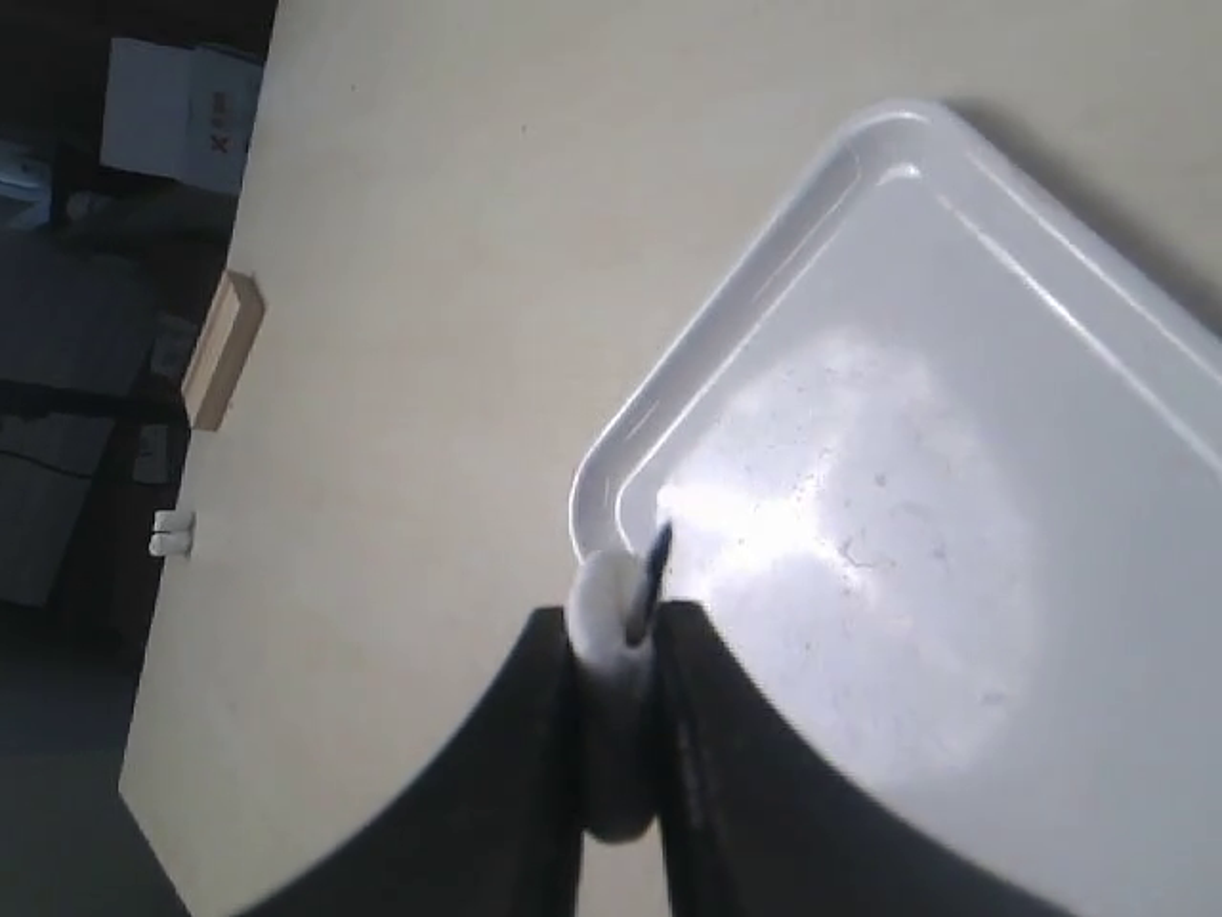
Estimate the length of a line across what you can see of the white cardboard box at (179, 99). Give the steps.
Actual size ≈ 19.8 cm
Endpoints: (167, 175), (188, 51)
Size in the image = √((188 − 167)² + (175 − 51)²) = 126 px
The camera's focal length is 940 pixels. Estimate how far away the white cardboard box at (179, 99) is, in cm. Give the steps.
Distance from the camera = focal length × actual size ÷ size in the image = 940 × 19.8 ÷ 126 = 147.7 cm
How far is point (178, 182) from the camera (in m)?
1.492
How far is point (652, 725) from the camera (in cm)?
10.4
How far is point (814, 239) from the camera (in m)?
0.290
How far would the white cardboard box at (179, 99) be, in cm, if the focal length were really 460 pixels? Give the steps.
Distance from the camera = focal length × actual size ÷ size in the image = 460 × 19.8 ÷ 126 = 72.3 cm
